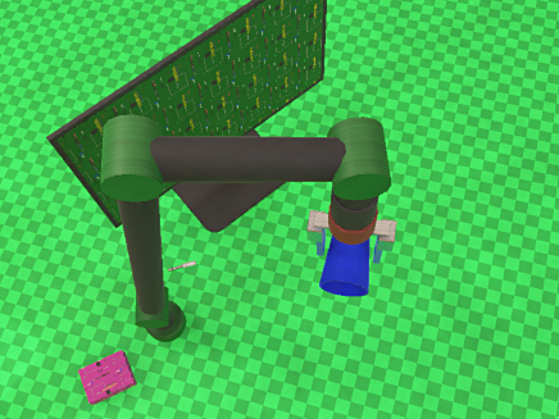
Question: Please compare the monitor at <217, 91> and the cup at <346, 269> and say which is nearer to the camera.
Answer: the cup

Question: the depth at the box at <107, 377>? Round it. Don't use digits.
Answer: forty-two inches

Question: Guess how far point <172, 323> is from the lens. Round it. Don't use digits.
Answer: forty-three inches

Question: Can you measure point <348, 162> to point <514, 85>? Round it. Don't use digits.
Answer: thirty-six inches

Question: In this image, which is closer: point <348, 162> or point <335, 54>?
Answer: point <348, 162>

